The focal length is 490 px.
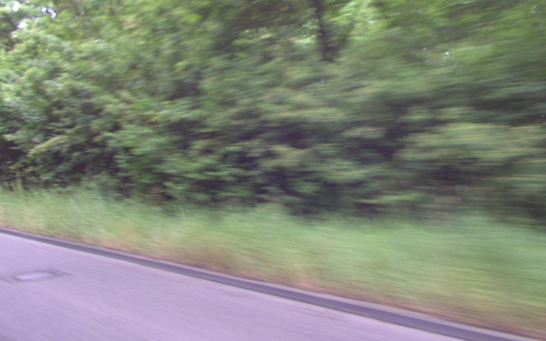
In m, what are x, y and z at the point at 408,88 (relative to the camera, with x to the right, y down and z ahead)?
(2.05, -1.21, 7.16)

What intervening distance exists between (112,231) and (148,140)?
1.85 meters

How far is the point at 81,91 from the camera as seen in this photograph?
13027 millimetres

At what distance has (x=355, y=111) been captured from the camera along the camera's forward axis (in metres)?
7.87

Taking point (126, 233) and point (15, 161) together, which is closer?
point (126, 233)

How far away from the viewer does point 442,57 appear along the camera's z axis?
714 cm

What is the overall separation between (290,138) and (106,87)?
6853 mm

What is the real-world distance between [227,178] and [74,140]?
6.65m

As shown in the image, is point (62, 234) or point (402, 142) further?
point (62, 234)

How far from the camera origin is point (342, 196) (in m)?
8.21

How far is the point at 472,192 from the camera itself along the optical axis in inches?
308

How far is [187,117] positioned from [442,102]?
17.0 feet

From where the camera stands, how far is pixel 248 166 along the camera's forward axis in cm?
980

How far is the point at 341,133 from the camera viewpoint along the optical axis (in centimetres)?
944

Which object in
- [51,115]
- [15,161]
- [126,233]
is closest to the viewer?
[126,233]

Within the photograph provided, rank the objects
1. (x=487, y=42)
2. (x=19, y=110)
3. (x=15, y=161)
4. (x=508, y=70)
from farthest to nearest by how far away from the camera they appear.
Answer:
(x=15, y=161) → (x=19, y=110) → (x=508, y=70) → (x=487, y=42)

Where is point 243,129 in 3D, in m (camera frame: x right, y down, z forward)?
(-0.52, -0.73, 8.89)

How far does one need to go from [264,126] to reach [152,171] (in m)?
3.35

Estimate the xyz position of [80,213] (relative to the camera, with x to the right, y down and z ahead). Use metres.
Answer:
(-4.00, 0.86, 10.48)

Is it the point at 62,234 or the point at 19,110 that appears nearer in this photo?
the point at 62,234

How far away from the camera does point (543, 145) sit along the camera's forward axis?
5.58 meters

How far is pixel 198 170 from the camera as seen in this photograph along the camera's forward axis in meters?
9.50

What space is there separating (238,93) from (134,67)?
4020mm
